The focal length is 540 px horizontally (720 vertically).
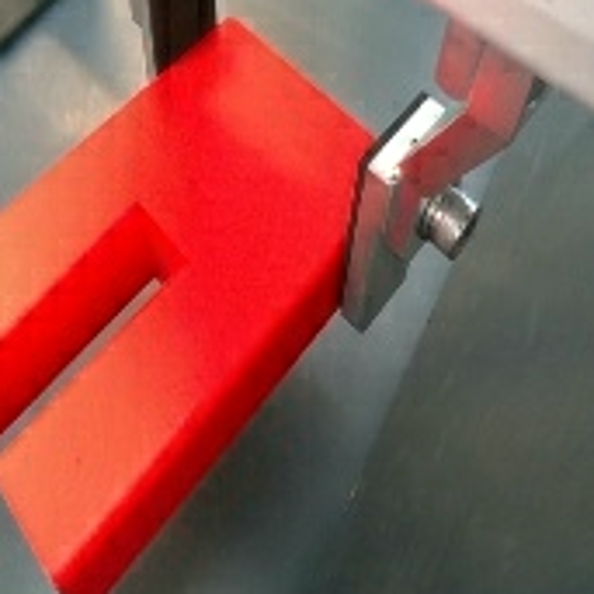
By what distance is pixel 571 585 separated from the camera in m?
0.106

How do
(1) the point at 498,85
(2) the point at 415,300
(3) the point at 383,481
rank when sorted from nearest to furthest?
(1) the point at 498,85 < (3) the point at 383,481 < (2) the point at 415,300

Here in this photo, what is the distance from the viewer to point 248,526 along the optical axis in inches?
6.29

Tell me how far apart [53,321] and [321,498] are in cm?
8.7

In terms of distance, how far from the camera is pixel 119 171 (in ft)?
0.448

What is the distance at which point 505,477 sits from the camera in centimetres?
12.9

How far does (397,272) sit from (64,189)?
86 mm

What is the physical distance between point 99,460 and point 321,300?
0.059m

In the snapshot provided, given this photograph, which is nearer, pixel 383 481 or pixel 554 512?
pixel 554 512

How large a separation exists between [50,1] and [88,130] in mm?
70

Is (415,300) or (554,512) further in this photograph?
(415,300)

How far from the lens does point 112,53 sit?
0.241m

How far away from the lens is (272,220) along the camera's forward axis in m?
0.133

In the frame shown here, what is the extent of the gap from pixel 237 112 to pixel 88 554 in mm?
90

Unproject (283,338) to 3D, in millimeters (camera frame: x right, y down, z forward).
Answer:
(-3, 7, 127)

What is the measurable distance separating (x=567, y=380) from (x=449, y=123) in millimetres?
59

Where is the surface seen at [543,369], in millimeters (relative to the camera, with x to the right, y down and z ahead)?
(61, 14, 142)

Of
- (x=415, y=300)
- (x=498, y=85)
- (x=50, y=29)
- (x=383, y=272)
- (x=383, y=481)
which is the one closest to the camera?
(x=498, y=85)

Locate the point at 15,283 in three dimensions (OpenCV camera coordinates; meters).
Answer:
(-0.067, -0.002, 0.123)

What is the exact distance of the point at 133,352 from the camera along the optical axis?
11.8 cm

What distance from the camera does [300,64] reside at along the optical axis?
0.810 ft

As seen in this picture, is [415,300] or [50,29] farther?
[50,29]

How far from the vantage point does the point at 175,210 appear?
132 mm
